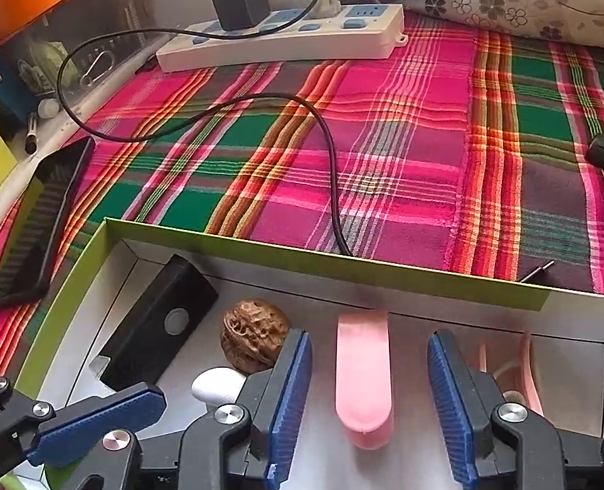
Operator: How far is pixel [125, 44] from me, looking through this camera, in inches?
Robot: 18.1 in
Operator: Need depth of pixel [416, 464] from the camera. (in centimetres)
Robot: 11.4 cm
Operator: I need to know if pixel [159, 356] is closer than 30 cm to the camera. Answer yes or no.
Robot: yes
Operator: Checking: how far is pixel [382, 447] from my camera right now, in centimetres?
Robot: 12.1 cm
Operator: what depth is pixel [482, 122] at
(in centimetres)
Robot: 21.1 cm
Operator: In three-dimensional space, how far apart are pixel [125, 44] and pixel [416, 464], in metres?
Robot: 0.581 m
